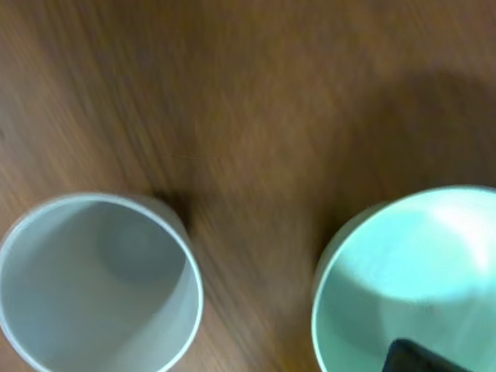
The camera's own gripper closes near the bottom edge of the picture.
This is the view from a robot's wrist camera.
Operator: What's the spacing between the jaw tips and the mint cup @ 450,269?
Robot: about 19.3 centimeters
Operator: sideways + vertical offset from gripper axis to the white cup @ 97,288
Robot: 5.3 centimeters to the left, then 5.7 centimeters down
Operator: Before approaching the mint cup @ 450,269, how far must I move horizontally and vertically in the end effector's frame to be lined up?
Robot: 14.3 centimeters to the right, then 5.2 centimeters down
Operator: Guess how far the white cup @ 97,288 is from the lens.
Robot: about 21.9 centimeters
